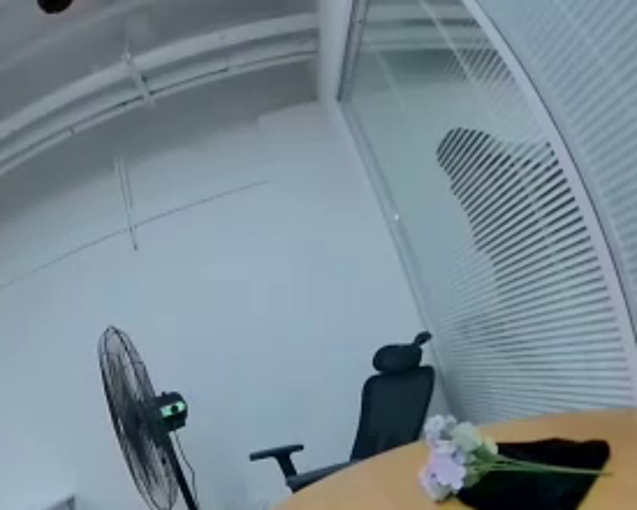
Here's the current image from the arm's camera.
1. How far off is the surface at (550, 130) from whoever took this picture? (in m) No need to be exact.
0.7 m
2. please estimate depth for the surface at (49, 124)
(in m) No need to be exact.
1.8 m
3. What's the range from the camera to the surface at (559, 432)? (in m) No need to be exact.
0.6 m
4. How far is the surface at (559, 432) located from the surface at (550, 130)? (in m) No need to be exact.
0.6 m
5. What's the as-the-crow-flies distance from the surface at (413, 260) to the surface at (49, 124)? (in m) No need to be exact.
2.2 m
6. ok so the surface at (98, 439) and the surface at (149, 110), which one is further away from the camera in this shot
The surface at (149, 110)
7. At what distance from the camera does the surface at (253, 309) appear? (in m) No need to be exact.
1.9 m
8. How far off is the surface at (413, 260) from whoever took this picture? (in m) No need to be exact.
1.7 m
